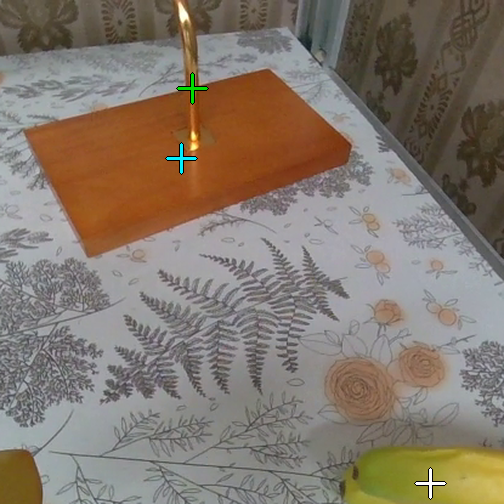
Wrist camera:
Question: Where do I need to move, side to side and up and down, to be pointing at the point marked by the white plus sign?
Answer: right 6.2 centimetres, down 7.5 centimetres

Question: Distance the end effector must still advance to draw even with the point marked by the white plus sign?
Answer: 6.5 centimetres

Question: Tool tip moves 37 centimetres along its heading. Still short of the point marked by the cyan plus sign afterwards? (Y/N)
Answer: N

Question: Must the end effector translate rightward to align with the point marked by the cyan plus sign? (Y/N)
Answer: N

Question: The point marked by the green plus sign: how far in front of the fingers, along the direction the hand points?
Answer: 27.5 centimetres

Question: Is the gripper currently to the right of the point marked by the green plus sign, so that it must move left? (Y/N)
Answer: Y

